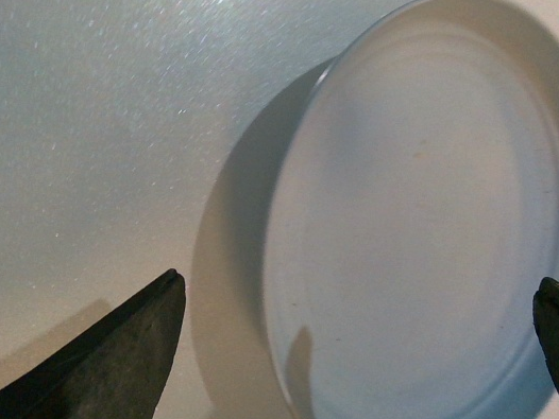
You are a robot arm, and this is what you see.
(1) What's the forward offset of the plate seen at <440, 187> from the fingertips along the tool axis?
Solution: around 0.090 metres
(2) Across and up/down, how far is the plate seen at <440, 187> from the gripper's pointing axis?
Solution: 0.046 metres right, 0.021 metres down
